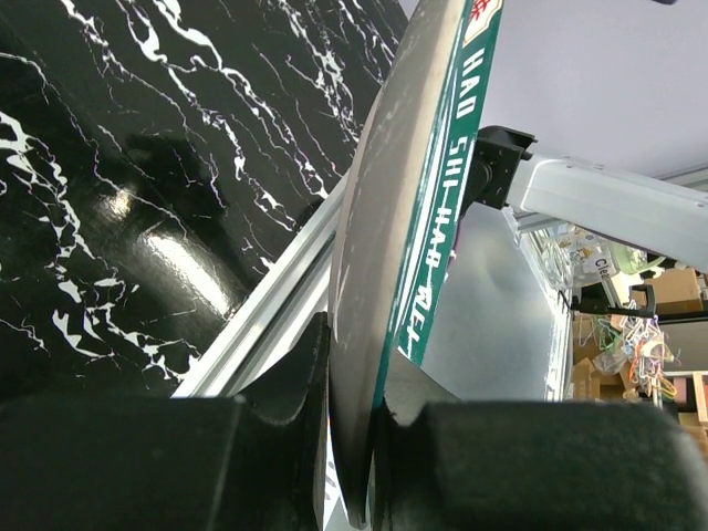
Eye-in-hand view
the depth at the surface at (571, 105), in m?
0.662 meters.
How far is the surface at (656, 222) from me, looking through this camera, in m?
0.371 meters.
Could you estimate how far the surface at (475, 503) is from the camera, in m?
0.032 meters.
